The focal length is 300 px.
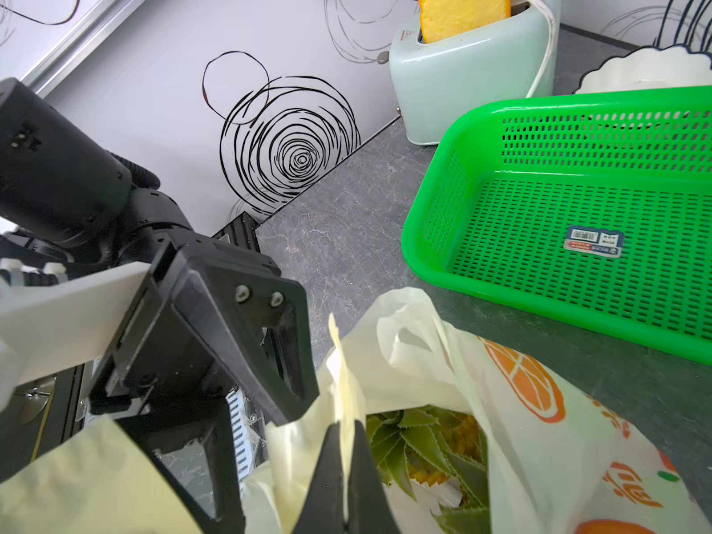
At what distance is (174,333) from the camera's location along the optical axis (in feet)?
0.421

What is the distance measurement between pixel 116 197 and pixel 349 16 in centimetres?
56.0

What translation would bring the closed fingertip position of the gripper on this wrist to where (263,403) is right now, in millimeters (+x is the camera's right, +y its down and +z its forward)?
(-30, -5, 10)

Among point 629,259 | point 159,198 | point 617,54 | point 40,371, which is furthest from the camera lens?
point 617,54

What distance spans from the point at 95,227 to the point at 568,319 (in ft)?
1.174

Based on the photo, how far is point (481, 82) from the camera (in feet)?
1.403

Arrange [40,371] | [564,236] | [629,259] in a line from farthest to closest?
[564,236] > [629,259] > [40,371]

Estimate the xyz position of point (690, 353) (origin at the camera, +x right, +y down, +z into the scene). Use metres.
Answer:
(0.251, 0.060, 0.236)

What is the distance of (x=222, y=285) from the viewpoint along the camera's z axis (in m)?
0.119

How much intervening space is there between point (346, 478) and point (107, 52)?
25.21 inches

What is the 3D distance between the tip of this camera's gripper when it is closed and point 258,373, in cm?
3.7

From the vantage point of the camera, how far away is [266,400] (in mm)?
105

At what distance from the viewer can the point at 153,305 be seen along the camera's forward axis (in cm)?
11.9

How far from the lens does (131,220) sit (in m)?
0.168

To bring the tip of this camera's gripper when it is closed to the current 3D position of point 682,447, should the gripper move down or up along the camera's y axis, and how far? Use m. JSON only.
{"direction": "down", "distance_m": 0.100}

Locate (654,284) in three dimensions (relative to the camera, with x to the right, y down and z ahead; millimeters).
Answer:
(320, 18, 334)

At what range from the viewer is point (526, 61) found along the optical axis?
393mm

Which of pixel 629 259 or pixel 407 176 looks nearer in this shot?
pixel 629 259

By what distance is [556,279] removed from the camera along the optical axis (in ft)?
1.231

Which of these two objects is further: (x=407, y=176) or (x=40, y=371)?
(x=407, y=176)

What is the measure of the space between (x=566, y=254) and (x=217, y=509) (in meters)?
0.426

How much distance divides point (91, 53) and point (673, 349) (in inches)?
30.25

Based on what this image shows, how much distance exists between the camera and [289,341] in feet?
0.458

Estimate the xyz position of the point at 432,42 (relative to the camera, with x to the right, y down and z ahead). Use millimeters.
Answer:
(106, -292, 420)

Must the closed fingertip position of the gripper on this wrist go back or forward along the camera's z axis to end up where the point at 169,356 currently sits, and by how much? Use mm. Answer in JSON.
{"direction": "forward", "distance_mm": 39}
